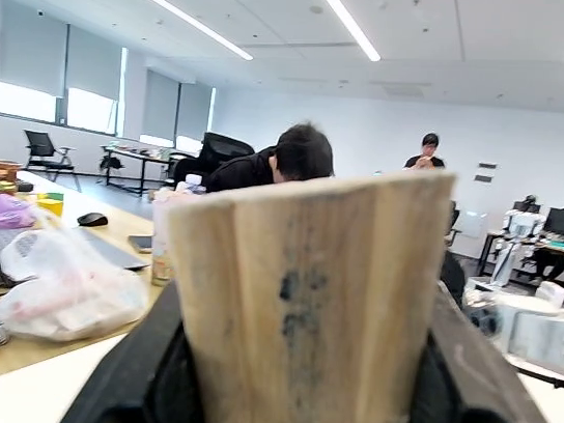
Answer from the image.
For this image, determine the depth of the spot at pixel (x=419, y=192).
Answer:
It's 52mm away.
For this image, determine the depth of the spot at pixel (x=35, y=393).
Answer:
It's 310mm away.
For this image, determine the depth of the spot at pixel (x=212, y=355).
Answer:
It's 60mm away.
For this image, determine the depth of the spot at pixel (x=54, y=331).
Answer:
It's 414mm away.
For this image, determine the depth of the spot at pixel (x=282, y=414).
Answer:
It's 61mm away.
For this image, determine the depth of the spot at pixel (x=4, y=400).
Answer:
It's 293mm away.
